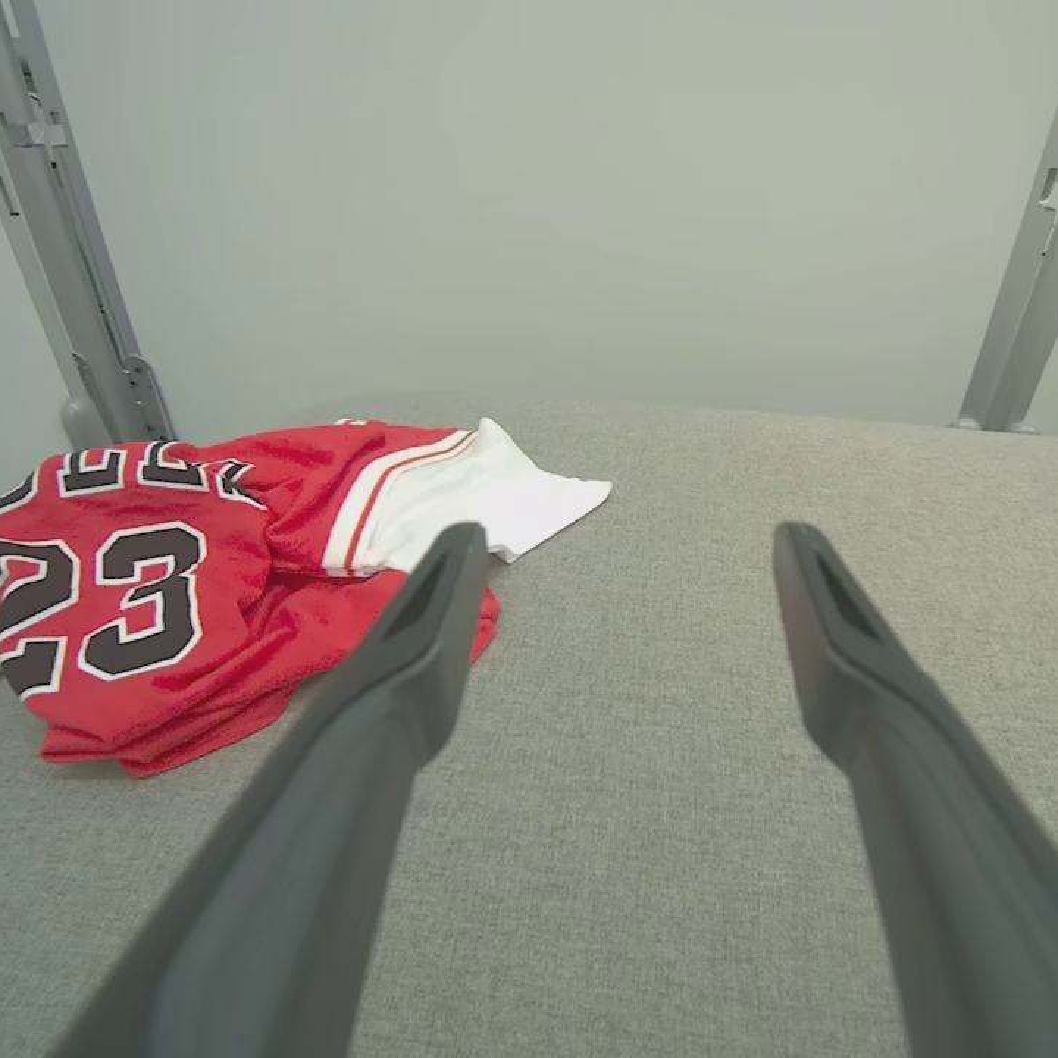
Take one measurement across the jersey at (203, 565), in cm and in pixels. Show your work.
True size ≈ 22.9 cm
Edges: (5, 677), (446, 429)
Apparent size = √((446 − 5)² + (677 − 429)²) = 506 px
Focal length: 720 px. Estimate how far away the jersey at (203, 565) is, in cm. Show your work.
Distance from the camera = focal length × true size ÷ apparent size = 720 × 22.9 ÷ 506 = 32.6 cm
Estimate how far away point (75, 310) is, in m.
0.751
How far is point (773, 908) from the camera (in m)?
0.222
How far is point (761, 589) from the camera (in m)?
0.335
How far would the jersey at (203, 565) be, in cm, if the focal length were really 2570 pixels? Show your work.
Distance from the camera = focal length × true size ÷ apparent size = 2570 × 22.9 ÷ 506 = 116.3 cm
